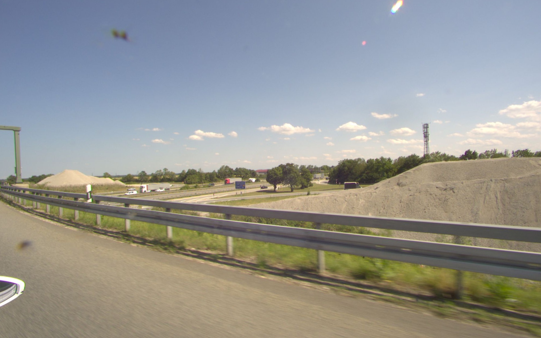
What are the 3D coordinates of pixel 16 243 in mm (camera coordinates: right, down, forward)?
(-6019, 1701, 6567)

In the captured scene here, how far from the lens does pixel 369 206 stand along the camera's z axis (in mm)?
35667

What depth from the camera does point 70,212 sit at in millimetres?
11912

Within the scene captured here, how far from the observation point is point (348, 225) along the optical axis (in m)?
32.2

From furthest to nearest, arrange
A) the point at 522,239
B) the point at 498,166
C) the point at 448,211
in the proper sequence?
the point at 498,166 > the point at 448,211 > the point at 522,239

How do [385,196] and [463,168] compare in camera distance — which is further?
[463,168]

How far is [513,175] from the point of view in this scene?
34524 millimetres

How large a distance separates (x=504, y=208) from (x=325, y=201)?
1981 centimetres

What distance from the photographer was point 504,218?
25857 millimetres

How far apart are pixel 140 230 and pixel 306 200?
3544 centimetres

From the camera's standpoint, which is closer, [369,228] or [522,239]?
[522,239]

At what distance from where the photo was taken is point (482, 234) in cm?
2566

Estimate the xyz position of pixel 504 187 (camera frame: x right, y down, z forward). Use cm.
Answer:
(2399, 187, 2848)

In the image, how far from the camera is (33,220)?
33.2 ft

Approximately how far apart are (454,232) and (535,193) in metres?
8.14

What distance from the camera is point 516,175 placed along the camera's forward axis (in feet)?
113

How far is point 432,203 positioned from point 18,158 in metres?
48.2

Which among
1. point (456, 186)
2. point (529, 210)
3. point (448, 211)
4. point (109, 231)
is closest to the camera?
point (109, 231)

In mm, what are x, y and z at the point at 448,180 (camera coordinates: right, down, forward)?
(24592, 1569, 38307)

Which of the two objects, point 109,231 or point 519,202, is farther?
point 519,202

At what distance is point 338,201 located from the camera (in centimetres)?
3896

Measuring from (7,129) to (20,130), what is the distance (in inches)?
43.3

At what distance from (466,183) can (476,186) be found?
3.40 feet
